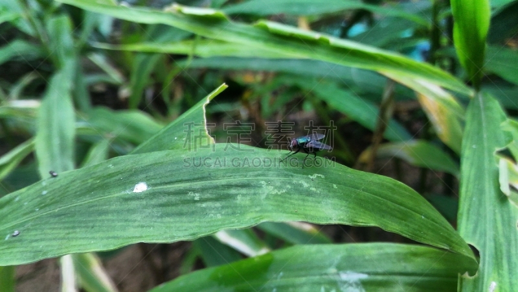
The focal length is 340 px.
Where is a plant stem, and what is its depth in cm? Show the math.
Pixel: (382, 121)
Edge pixels: (369, 170), (392, 80)
Apparent span = √((392 - 369)² + (170 - 80)²) = 93 px
Real span ≈ 2.5 cm
Depth = focal length × real span / apparent span = 340 × 2.5 / 93 = 9.1 cm
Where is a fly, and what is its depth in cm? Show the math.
Pixel: (307, 145)
Edge pixels: (280, 160), (332, 147)
Apparent span = √((332 - 280)² + (160 - 147)²) = 54 px
Real span ≈ 1.2 cm
Depth = focal length × real span / apparent span = 340 × 1.2 / 54 = 7.6 cm
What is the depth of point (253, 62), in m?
0.110
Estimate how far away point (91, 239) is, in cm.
4.6
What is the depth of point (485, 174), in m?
0.058
